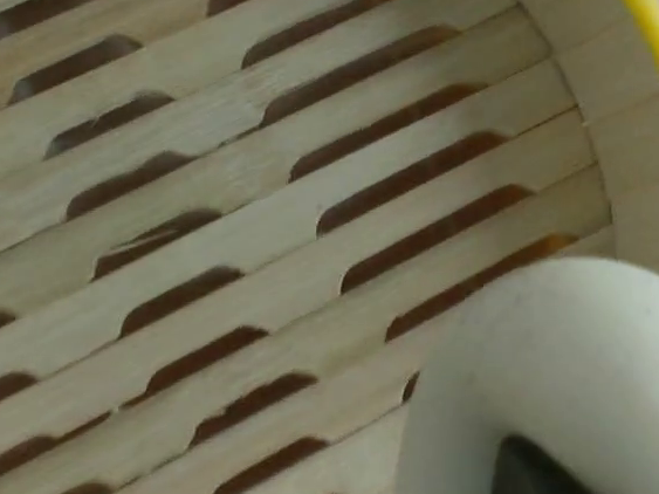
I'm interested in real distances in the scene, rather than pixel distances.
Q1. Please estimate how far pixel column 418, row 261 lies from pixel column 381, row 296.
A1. About 1.3 cm

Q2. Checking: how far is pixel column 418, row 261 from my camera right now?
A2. About 24.7 cm

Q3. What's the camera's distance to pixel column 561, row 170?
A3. About 25.9 cm

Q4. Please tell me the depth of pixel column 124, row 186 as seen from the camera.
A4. About 23.1 cm

